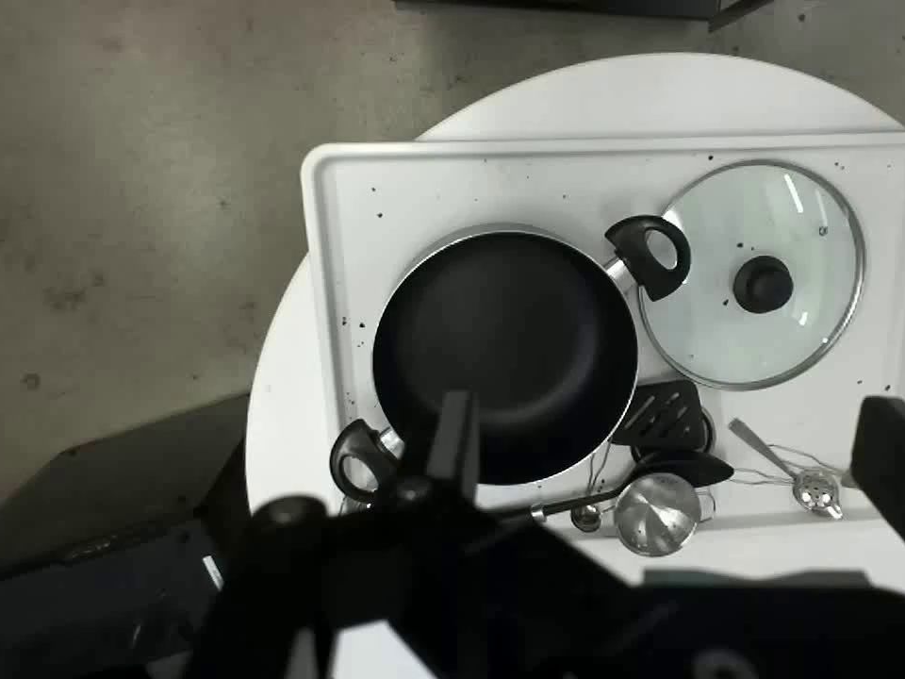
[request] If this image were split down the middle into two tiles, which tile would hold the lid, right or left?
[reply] right
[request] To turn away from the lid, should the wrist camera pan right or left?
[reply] left
